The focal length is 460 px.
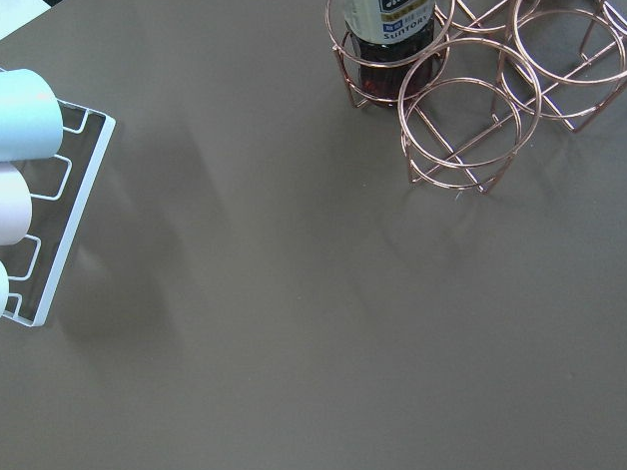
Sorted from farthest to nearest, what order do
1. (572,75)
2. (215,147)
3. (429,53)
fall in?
(215,147) > (572,75) > (429,53)

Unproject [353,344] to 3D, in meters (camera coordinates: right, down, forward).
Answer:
(0.036, 0.097, 0.408)

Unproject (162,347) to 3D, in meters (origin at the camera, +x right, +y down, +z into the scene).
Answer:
(-0.146, 0.109, 0.446)

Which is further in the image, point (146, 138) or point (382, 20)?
point (146, 138)

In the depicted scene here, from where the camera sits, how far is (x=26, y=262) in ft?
1.588

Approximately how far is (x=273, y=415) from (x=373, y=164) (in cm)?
24.5

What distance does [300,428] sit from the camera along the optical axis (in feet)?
1.342

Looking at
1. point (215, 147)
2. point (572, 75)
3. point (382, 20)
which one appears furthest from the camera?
point (215, 147)

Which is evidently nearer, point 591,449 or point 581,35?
point 591,449

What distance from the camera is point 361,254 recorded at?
1.367 feet

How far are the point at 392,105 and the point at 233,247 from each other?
199mm

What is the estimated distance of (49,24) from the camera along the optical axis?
522mm

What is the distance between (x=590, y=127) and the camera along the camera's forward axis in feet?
1.279

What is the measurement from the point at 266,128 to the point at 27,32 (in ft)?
1.038

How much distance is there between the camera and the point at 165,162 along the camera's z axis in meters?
0.470

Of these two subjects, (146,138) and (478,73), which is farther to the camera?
(146,138)

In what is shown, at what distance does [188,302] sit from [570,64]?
405mm

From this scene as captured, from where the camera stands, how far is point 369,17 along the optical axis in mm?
311

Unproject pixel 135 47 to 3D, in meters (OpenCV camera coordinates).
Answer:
(-0.189, -0.199, 0.494)

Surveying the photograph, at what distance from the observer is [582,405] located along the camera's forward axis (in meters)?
0.365

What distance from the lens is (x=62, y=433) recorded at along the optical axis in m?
0.456

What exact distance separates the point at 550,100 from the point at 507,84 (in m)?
0.038

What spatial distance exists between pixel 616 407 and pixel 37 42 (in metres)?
0.671
